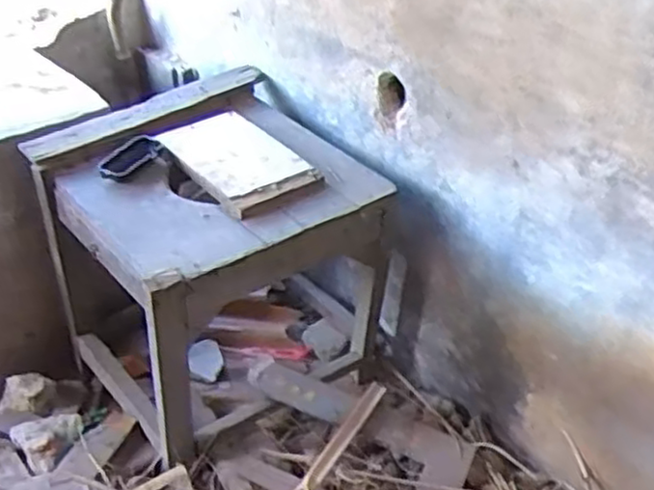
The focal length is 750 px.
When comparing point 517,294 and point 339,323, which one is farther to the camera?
point 339,323

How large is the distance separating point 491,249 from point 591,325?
0.185 m

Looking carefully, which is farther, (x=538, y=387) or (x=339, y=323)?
(x=339, y=323)

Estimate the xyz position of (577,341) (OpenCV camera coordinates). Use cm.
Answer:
(35.5, 13.8, 107.3)

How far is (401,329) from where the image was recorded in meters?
1.404

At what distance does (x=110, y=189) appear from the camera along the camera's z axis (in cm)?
115.6

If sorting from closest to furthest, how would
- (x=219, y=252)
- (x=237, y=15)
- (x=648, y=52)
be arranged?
1. (x=648, y=52)
2. (x=219, y=252)
3. (x=237, y=15)

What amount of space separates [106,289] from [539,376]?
0.758 metres

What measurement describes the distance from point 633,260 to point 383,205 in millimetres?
366

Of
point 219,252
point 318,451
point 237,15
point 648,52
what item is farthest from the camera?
point 237,15

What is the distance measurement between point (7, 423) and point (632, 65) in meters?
1.126

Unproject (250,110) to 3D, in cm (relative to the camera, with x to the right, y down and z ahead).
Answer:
(-14.1, -24.6, 137.6)

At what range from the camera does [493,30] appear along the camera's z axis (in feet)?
3.204

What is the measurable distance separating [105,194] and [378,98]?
0.460 meters

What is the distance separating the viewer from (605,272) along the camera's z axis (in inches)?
38.85

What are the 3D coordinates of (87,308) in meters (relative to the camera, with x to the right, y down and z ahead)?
(-0.442, 0.116, 1.373)

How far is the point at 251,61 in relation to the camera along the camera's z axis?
145.7 centimetres

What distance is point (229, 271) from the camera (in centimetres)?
101.8

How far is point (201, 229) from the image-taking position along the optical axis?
1.102 metres

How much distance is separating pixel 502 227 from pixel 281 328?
1.938 ft

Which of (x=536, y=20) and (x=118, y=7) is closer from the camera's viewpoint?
(x=536, y=20)

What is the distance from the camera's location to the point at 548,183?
1.013 m

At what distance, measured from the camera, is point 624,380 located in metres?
1.050
